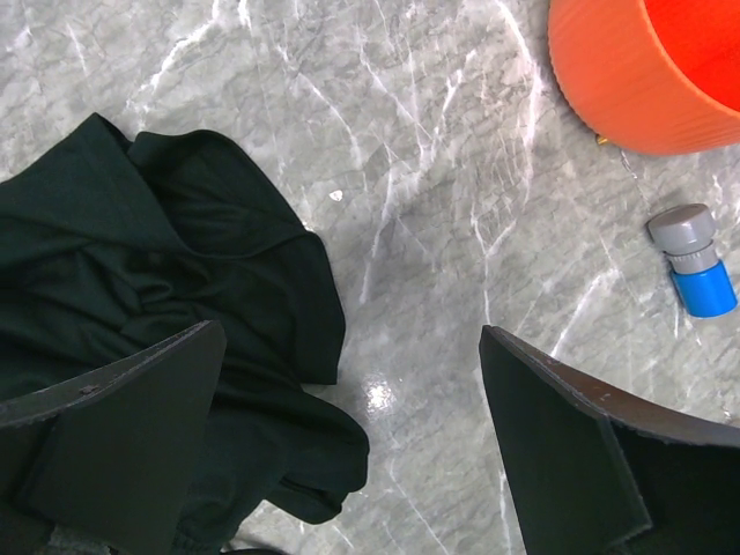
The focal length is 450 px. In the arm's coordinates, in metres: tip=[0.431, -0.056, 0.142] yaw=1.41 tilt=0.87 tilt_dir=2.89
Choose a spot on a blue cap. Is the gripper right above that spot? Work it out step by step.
Blue cap: at (704, 290)
Going straight down, the gripper lands at: (339, 306)
Offset right in the image ≈ 0.223 m
Offset up in the image ≈ 0.011 m
Image right, in the arm's axes = (cos(yaw), sin(yaw)) = (cos(1.41), sin(1.41)) = (0.160, 0.987)
Image up, in the arm's axes = (-sin(yaw), cos(yaw)) = (-0.987, 0.160)
Move = offset right × image right + offset up × image up = 0.223 × (0.160, 0.987) + 0.011 × (-0.987, 0.160) = (0.025, 0.222) m
New position = tip + move = (0.431, -0.056) + (0.025, 0.222) = (0.456, 0.166) m
Distance to move = √(0.025² + 0.222²) = 0.223 m
Lined up (within 0.02 m)? 0.223 ≥ 0.02, so no
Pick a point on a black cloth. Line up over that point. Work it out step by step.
Black cloth: at (162, 265)
Going straight down, the gripper lands at: (339, 306)
Offset right in the image ≈ -0.095 m
Offset up in the image ≈ 0.023 m
Image right, in the arm's axes = (cos(yaw), sin(yaw)) = (cos(1.41), sin(1.41)) = (0.160, 0.987)
Image up, in the arm's axes = (-sin(yaw), cos(yaw)) = (-0.987, 0.160)
Move = offset right × image right + offset up × image up = -0.095 × (0.160, 0.987) + 0.023 × (-0.987, 0.160) = (-0.038, -0.090) m
New position = tip + move = (0.431, -0.056) + (-0.038, -0.090) = (0.393, -0.146) m
Distance to move = √((-0.038)² + (-0.090)²) = 0.098 m
Lined up before moving (within 0.02 m)? 0.098 ≥ 0.02, so no
